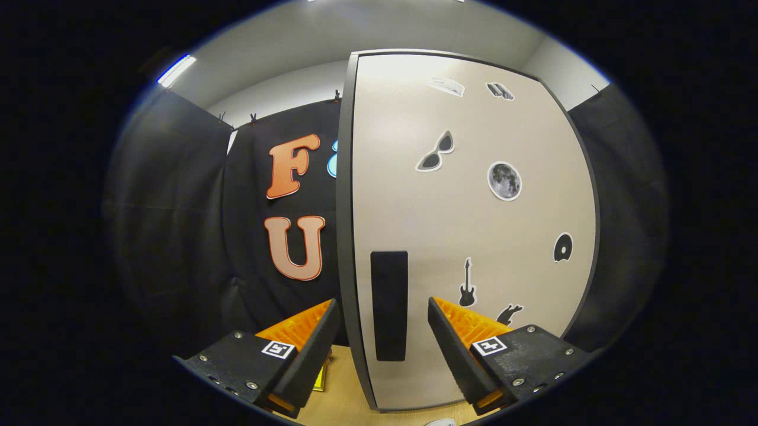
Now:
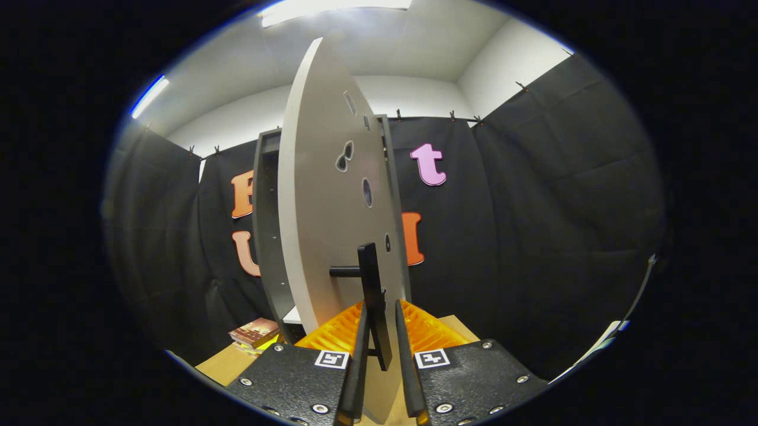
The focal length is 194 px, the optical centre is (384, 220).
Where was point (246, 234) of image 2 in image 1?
[285, 222]
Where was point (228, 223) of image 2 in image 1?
[261, 206]
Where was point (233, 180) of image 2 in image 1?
[272, 150]
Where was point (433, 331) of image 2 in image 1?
on the gripper
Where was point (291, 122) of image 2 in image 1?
moved
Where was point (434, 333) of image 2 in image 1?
on the gripper
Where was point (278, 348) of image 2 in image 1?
on the gripper
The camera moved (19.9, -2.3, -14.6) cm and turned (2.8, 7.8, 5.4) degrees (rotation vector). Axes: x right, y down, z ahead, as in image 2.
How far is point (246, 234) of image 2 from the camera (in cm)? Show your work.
Match in image 1: (285, 222)
Lens distortion: too large to triangulate
Depth ≈ 86.6 cm
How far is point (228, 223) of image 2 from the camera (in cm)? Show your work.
Match in image 1: (261, 206)
Lens distortion: too large to triangulate
Depth ≈ 86.3 cm
